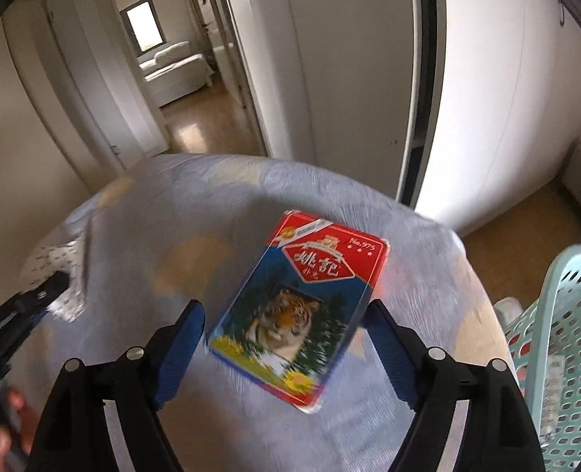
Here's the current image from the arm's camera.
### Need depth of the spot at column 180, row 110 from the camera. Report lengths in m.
Around 2.536 meters.

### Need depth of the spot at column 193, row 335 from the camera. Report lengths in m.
Around 0.095 meters.

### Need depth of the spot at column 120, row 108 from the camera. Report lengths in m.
Around 1.432 meters.

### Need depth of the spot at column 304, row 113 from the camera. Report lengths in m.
Around 0.864 meters.

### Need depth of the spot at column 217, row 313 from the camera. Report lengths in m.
Around 0.123 meters.

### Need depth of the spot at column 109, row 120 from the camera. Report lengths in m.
Around 1.439 meters.

